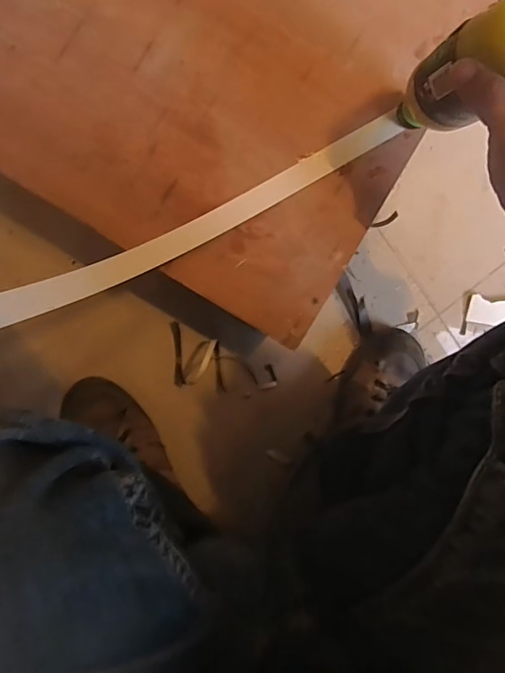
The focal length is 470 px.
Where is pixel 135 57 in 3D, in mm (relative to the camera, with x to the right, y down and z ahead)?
(-103, -246, 377)

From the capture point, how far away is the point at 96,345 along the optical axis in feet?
1.75

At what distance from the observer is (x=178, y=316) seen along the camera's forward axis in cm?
53.4

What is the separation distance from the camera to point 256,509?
0.58m

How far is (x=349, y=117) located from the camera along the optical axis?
419 mm

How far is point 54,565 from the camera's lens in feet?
0.51

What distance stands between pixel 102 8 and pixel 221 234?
223 mm

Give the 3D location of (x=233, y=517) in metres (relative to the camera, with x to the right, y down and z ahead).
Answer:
(-0.024, 0.202, 0.575)

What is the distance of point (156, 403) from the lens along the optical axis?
0.55 metres

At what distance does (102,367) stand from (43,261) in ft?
0.45

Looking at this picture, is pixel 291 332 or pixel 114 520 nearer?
pixel 114 520

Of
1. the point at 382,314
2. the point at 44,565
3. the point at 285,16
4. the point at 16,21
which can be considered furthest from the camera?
the point at 382,314

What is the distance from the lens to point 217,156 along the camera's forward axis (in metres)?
0.40

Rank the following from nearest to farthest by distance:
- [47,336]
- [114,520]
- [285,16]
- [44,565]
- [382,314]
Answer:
1. [44,565]
2. [114,520]
3. [285,16]
4. [47,336]
5. [382,314]

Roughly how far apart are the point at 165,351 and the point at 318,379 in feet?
0.61

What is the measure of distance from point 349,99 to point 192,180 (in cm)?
16.4

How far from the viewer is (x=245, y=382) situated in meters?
0.56

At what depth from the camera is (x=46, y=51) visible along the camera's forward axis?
1.189 feet

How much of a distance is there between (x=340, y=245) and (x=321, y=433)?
0.25 metres

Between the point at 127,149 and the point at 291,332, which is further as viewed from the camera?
the point at 291,332

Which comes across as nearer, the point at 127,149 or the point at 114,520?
the point at 114,520

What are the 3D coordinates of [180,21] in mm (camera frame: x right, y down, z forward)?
(-64, -281, 379)

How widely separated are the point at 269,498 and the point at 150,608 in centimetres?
40.2
